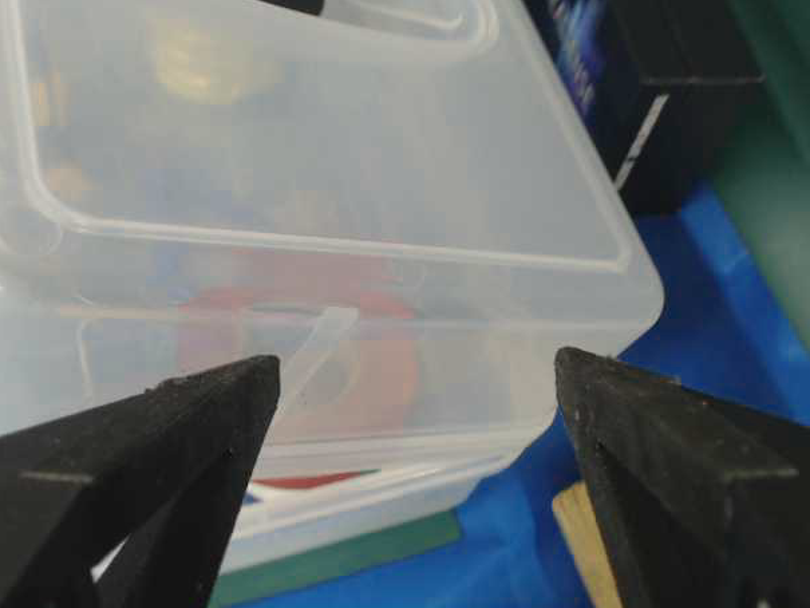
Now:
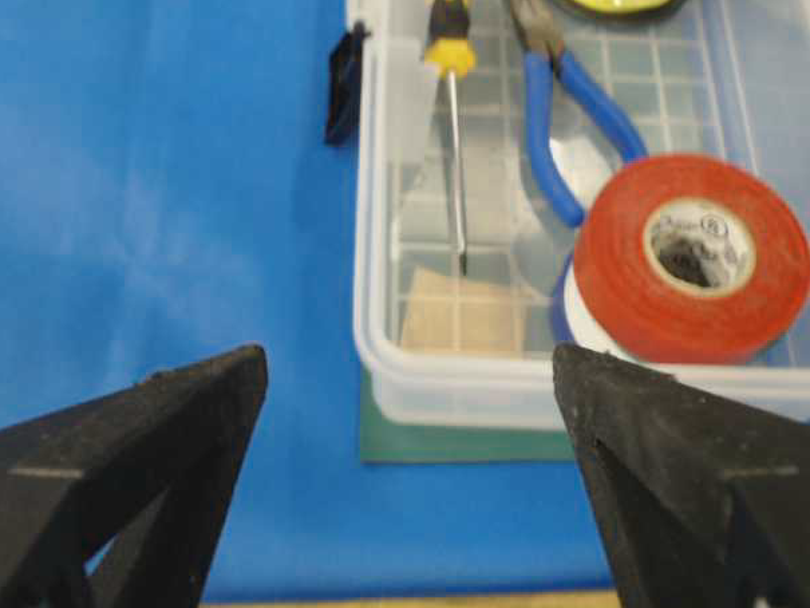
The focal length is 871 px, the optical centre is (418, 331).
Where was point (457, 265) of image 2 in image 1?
hidden
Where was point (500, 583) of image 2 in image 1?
out of view
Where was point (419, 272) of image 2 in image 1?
hidden
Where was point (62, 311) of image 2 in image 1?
out of view
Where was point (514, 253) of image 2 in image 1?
hidden
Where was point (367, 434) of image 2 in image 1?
out of view
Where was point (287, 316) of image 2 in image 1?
out of view
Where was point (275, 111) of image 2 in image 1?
out of view
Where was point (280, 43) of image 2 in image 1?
out of view
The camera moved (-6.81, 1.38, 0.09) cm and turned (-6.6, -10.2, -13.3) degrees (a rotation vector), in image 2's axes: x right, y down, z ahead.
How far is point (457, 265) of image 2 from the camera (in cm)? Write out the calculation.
Same point in image 1: hidden, so can't triangulate
Estimated depth ≈ 37.6 cm
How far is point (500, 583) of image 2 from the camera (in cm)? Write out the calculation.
Same point in image 1: out of view, so can't triangulate
Estimated depth ≈ 31.8 cm
